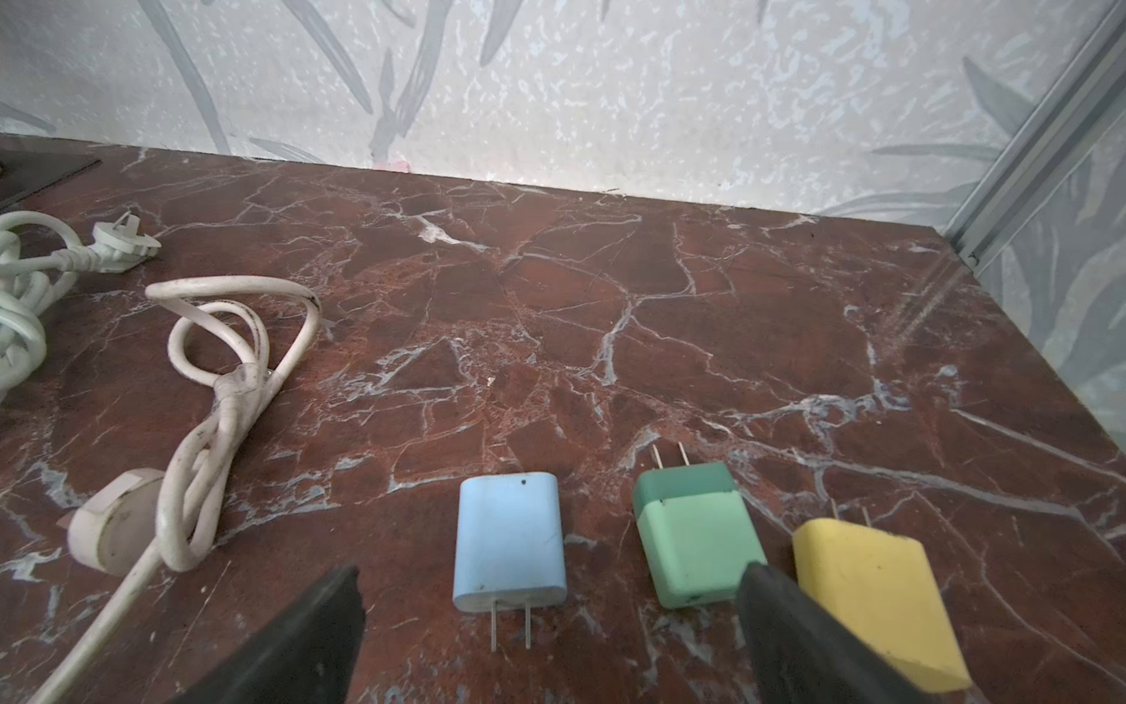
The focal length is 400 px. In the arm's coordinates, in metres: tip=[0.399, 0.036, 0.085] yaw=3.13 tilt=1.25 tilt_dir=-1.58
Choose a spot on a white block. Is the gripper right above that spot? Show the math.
White block: pixel (510, 570)
Going straight down, the gripper lands at: (552, 655)
Error right in the picture: about -0.016 m
Error up in the picture: about 0.019 m
Picture right, in the arm's axes = (cos(yaw), sin(yaw)) = (cos(3.13), sin(3.13)) = (-1.000, 0.012)
Picture up, in the arm's axes = (-sin(yaw), cos(yaw)) = (-0.012, -1.000)
Move = error right * picture right + error up * picture up = -0.016 * (-1.000, 0.012) + 0.019 * (-0.012, -1.000) = (0.016, -0.019) m
Target = tip + move = (0.399, 0.036) + (0.016, -0.019) = (0.415, 0.017) m
Distance to move = sqrt(0.016^2 + (-0.019)^2) = 0.025 m
Lined up (within 0.02 m)? 0.025 >= 0.02, so no
